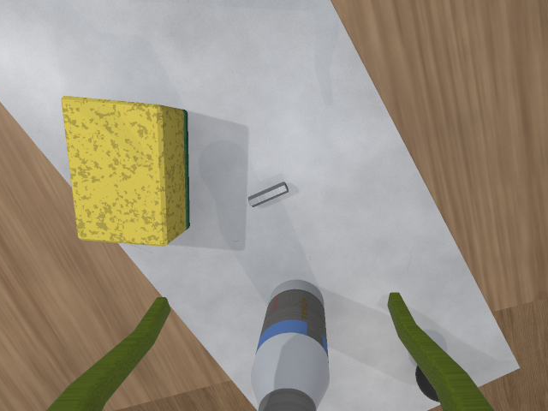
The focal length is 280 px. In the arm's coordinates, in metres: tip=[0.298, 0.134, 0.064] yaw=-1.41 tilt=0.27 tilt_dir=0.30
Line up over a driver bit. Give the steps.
Driver bit: pixel (268, 194)
Spot straight below the gripper: (292, 235)
Gap right in the image: about -0.017 m
Gap up in the image: about 0.034 m
Image right, in the arm's axes = (cos(yaw), sin(yaw)) = (cos(-1.41), sin(-1.41)) = (0.160, -0.987)
Image up, in the arm's axes = (-sin(yaw), cos(yaw)) = (0.987, 0.160)
Move = gap right * image right + gap up * image up = -0.017 * (0.160, -0.987) + 0.034 * (0.987, 0.160) = (0.031, 0.022) m
New position = tip + move = (0.298, 0.134) + (0.031, 0.022) = (0.329, 0.156) m
Length of the move = sqrt(0.031^2 + 0.022^2) = 0.038 m
Lined up already (within 0.02 m)? 0.038 >= 0.02, so no
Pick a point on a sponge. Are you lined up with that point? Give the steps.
Sponge: pixel (128, 169)
Spot straight below the gripper: (292, 235)
Gap right in the image: about -0.097 m
Gap up in the image: about 0.056 m
Image right, in the arm's axes = (cos(yaw), sin(yaw)) = (cos(-1.41), sin(-1.41)) = (0.160, -0.987)
Image up, in the arm's axes = (-sin(yaw), cos(yaw)) = (0.987, 0.160)
Move = gap right * image right + gap up * image up = -0.097 * (0.160, -0.987) + 0.056 * (0.987, 0.160) = (0.040, 0.105) m
New position = tip + move = (0.298, 0.134) + (0.040, 0.105) = (0.338, 0.239) m
Length of the move = sqrt(0.040^2 + 0.105^2) = 0.112 m
Lined up (within 0.02 m)? 0.112 >= 0.02, so no
